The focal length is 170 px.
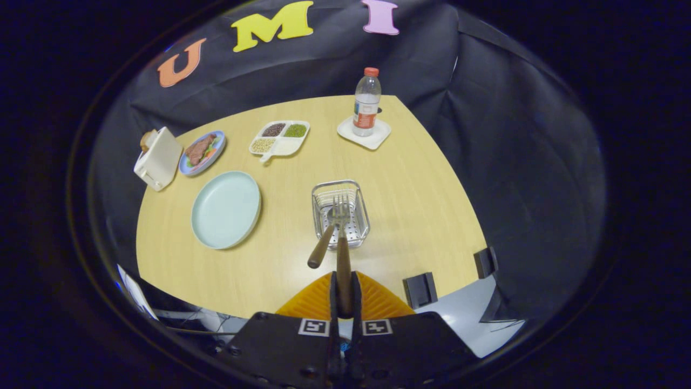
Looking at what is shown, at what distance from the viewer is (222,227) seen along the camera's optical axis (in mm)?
308

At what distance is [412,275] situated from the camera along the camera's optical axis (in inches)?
10.94

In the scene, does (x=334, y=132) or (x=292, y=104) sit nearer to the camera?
(x=334, y=132)

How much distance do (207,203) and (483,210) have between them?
1159 millimetres

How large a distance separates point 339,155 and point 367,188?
0.430ft

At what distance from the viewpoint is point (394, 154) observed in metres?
0.433

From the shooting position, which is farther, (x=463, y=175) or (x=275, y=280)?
(x=463, y=175)

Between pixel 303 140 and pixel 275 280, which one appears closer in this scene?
pixel 275 280

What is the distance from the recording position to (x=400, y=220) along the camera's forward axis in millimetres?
338

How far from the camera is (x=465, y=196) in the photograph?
368 mm

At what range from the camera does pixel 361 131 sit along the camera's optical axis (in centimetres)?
43.7

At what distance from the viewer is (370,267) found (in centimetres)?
28.7

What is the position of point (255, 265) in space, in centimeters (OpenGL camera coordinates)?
(-18.6, -14.9, -27.8)

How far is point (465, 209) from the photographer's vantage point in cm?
35.0

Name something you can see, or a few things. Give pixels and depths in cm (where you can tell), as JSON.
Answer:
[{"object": "holder", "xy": [353, 232], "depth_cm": 32.0}, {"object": "counter", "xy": [410, 194], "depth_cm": 37.0}, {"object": "plate", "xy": [225, 209], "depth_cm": 33.0}, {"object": "spoon", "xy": [323, 243]}]

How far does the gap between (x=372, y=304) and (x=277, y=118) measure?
26.05 inches

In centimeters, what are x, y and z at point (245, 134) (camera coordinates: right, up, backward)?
(-36.0, 25.3, -48.0)

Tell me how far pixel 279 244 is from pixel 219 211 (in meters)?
0.188
